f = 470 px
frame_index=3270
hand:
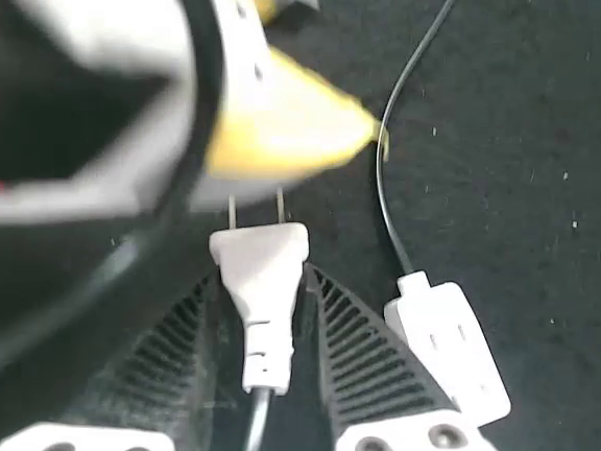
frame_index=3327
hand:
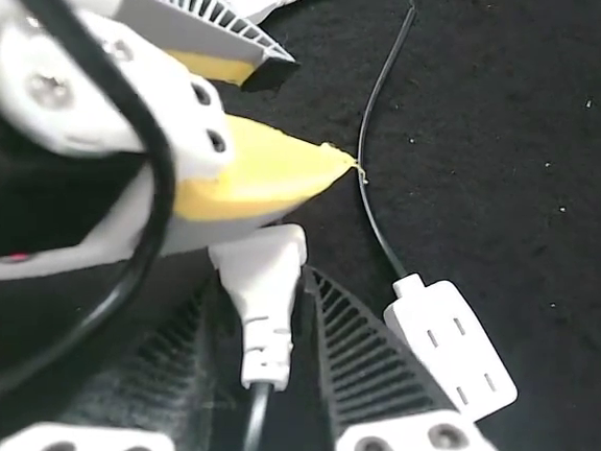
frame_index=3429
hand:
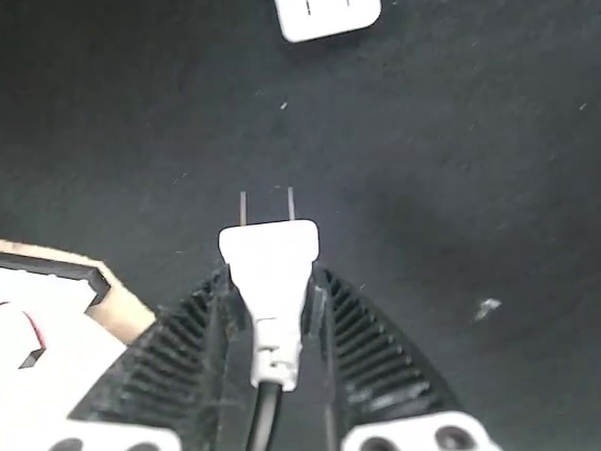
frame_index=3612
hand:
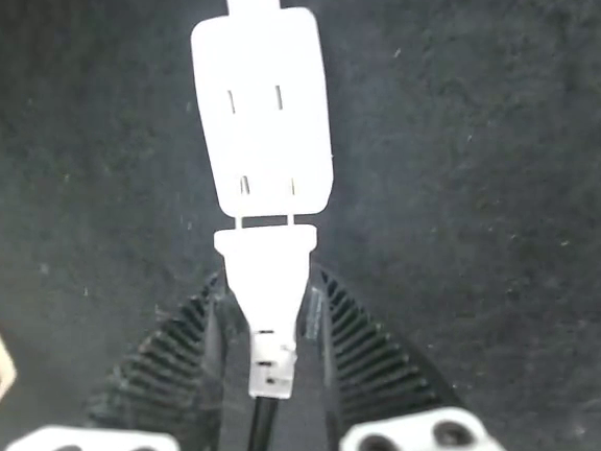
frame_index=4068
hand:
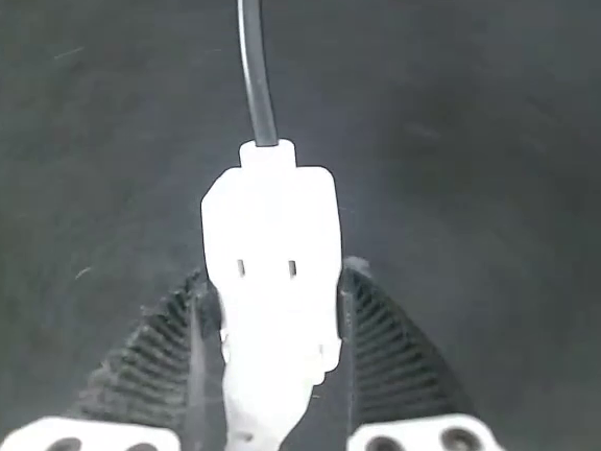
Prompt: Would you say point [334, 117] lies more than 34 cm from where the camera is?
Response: no

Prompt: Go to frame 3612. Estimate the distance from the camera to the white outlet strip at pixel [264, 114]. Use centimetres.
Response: The depth is 11.5 cm.

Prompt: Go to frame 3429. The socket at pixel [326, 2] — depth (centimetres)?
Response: The camera is 14.2 cm from the socket at pixel [326, 2].

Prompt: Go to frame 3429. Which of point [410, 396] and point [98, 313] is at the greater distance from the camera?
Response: Point [98, 313] is further.

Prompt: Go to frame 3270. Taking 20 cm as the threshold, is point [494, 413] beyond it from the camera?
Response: no

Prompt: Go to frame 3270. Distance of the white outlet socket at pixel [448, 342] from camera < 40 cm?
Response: yes

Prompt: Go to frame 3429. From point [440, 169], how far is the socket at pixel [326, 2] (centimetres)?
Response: roughly 7.9 cm

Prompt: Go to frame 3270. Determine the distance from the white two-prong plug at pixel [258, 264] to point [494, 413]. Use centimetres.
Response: It comes to 10.4 cm.

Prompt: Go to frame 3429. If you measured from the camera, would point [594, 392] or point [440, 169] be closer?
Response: Point [440, 169] is in front.

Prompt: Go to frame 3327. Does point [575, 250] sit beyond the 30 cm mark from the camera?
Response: no

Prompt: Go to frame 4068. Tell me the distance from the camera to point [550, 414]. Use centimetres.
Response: 24.5 cm or so.

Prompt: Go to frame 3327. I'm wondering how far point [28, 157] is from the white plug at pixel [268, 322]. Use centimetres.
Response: Roughly 6.6 cm.

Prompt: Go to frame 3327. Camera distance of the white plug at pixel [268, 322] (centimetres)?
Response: I'd say 11.6 cm.

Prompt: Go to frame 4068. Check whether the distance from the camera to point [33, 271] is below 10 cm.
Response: no

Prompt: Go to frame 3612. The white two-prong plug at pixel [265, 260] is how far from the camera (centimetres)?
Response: Estimated at 11.8 cm.

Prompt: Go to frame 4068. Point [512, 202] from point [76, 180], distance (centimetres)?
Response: About 18.8 cm, straight-line.

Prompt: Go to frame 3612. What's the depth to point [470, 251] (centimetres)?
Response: Around 15.0 cm.

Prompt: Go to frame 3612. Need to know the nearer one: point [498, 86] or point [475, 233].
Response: I'd say point [498, 86].

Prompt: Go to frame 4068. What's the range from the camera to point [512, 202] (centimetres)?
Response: Its depth is about 20.9 cm.

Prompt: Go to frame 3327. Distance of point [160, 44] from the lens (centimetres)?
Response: Looks like 11.4 cm.

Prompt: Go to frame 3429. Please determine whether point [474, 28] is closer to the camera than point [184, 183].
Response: yes

